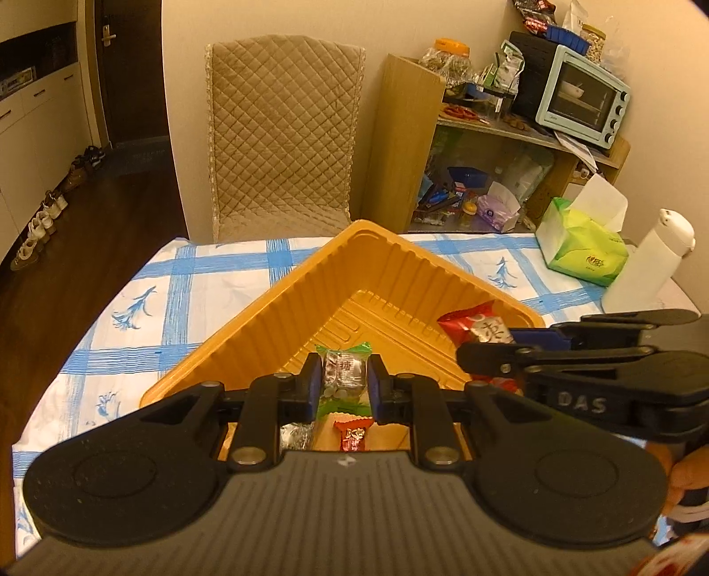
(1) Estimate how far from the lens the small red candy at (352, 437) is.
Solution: 23 centimeters
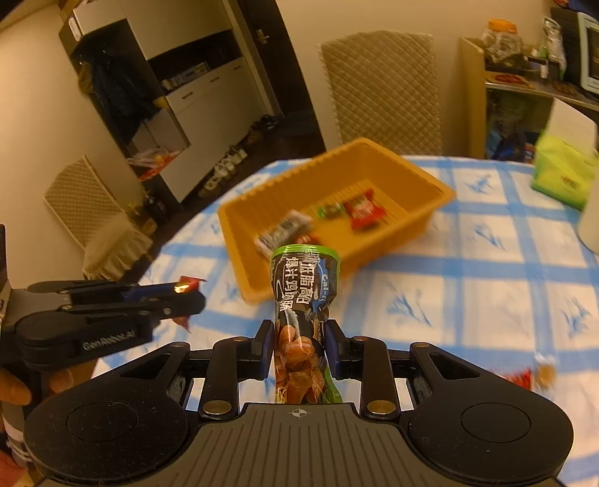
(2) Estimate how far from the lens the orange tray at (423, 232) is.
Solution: 35 centimeters
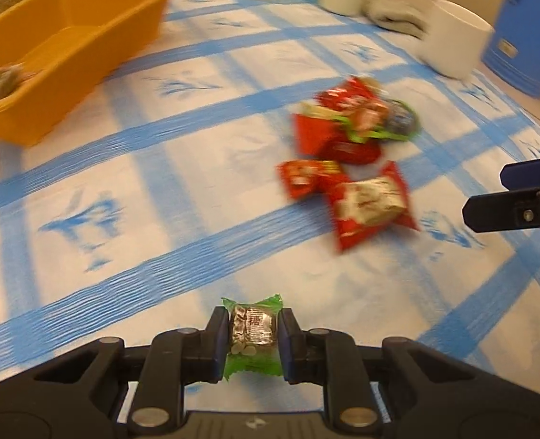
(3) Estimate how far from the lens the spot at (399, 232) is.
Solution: 23 centimeters
